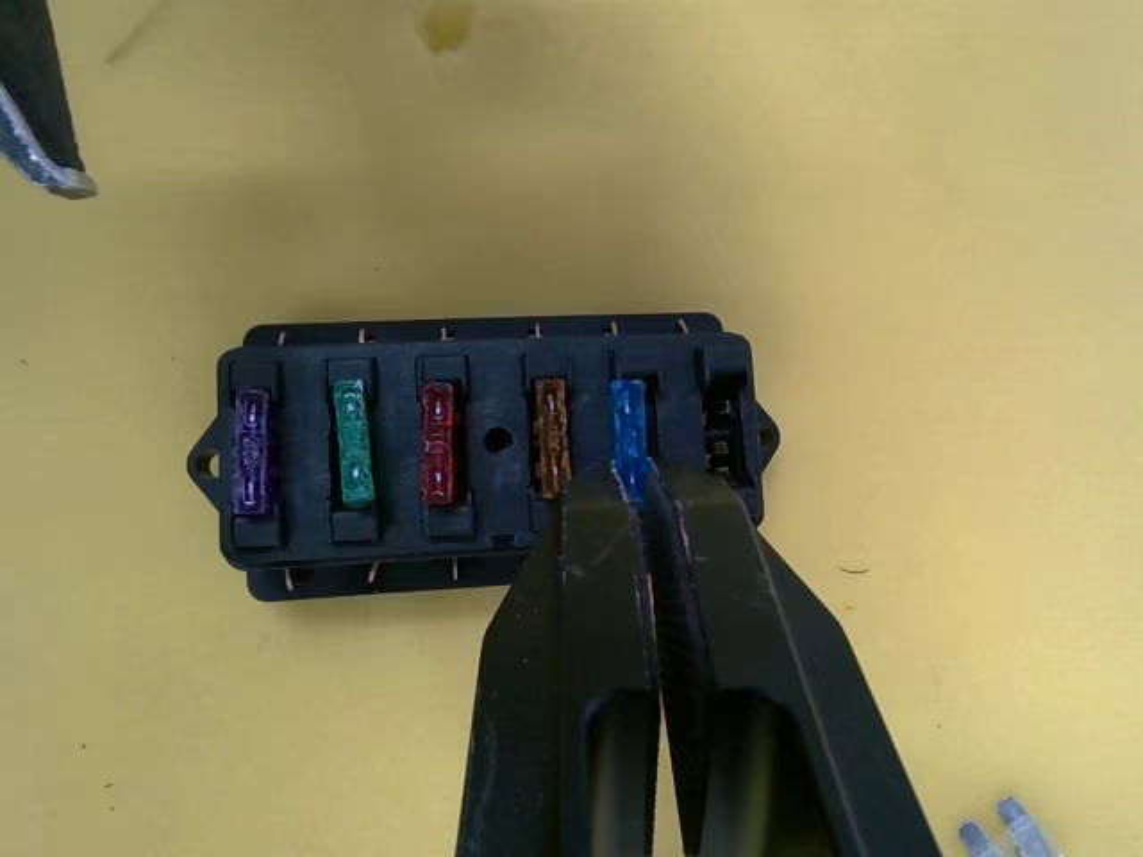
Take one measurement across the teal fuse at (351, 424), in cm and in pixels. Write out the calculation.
Real size ≈ 2.1 cm
Opposite edges: (348, 380), (359, 506)
Size in the image = √((359 − 348)² + (506 − 380)²) = 126 px
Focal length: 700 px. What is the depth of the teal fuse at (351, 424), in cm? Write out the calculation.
Distance = focal length × real size ÷ size in the image = 700 × 2.1 ÷ 126 = 11.7 cm
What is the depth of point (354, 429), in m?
0.113
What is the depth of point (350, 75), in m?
0.150
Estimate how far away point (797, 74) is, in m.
0.163
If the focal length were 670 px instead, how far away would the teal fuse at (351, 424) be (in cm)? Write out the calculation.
Distance = focal length × real size ÷ size in the image = 670 × 2.1 ÷ 126 = 11.2 cm
